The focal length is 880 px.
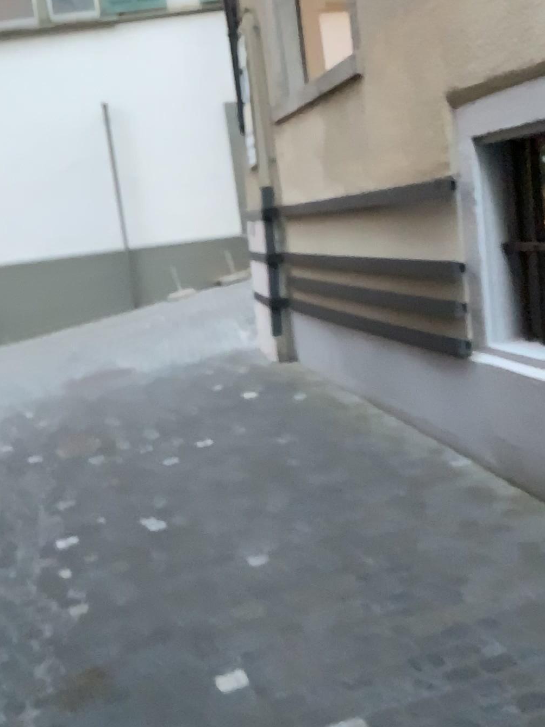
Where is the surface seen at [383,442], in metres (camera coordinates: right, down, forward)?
(0.59, 0.42, 4.65)

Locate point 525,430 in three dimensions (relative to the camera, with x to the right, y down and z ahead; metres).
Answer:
(1.05, 0.28, 3.60)

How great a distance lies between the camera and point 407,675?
248 centimetres

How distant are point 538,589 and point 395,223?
8.04 ft

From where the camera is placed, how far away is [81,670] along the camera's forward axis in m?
2.84

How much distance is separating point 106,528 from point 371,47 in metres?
2.78

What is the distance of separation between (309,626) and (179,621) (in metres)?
0.49

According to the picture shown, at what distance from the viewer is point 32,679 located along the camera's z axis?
9.33 ft

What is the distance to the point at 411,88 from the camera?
4139 millimetres

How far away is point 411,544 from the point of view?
3345mm

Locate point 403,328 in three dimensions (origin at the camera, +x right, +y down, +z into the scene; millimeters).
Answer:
(721, -191, 4802)

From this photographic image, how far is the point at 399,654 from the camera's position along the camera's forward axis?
2593mm

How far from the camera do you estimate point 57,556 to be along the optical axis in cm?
388

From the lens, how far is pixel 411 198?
4.47 metres

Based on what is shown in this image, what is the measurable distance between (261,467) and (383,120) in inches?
75.6

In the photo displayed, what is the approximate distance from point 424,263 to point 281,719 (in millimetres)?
2607

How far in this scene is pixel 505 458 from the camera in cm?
380
